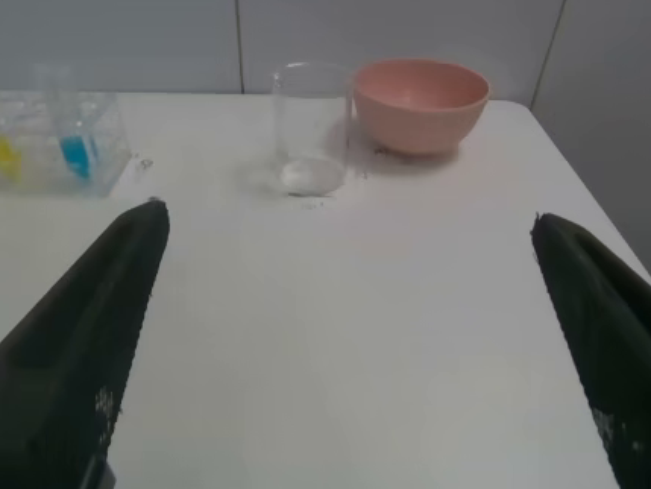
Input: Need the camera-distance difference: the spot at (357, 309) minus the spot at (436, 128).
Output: -11.6 cm, approximately.
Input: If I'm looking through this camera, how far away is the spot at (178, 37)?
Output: Estimated at 63.3 cm.
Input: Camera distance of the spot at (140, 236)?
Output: Looks like 10.4 cm.
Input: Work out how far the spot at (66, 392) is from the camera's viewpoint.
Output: Maybe 7.3 cm.
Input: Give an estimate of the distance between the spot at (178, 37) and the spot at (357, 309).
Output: I get 46.3 cm.
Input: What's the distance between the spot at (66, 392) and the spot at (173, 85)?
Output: ~66.9 cm
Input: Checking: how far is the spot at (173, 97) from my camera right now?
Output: I'd say 66.4 cm.
